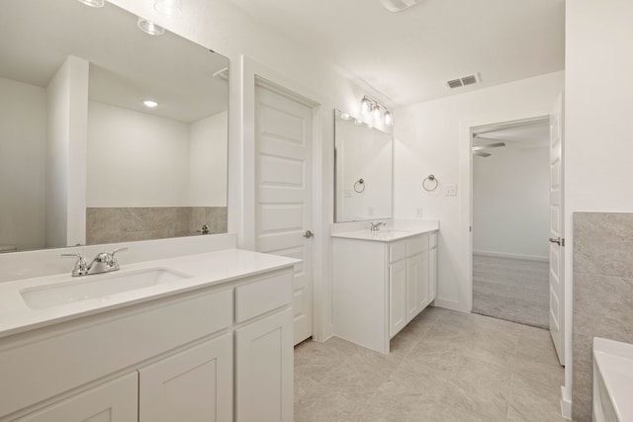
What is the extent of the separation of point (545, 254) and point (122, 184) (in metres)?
6.78

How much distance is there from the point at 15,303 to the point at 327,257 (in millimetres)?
1914

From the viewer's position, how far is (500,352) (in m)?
2.22

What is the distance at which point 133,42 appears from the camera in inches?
53.2

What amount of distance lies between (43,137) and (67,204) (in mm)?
274

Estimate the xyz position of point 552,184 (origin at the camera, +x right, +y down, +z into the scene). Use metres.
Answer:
(1.84, -0.21, 2.21)

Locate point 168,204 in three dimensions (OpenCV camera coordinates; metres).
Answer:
(-0.79, -0.04, 1.52)

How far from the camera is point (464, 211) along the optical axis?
9.96 ft

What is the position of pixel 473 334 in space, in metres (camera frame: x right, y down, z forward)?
(1.39, 1.10, 2.52)

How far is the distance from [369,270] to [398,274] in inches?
10.3

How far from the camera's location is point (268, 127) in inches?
81.1

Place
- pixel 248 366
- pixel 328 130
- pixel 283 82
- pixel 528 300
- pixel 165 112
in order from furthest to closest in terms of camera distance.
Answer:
pixel 528 300
pixel 328 130
pixel 283 82
pixel 165 112
pixel 248 366

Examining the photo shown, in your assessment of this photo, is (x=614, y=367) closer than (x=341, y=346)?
Yes

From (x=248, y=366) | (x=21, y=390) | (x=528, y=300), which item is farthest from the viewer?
(x=528, y=300)

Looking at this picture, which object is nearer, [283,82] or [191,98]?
[191,98]

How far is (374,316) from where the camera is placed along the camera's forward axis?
7.34 feet

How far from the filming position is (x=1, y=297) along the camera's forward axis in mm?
869

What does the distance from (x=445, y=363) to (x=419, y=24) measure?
2416 mm

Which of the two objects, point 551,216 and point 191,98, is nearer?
point 191,98

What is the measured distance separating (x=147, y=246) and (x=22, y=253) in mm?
428

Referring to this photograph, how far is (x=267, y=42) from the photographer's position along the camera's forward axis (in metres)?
1.98

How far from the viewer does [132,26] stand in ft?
4.40

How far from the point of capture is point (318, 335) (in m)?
2.38
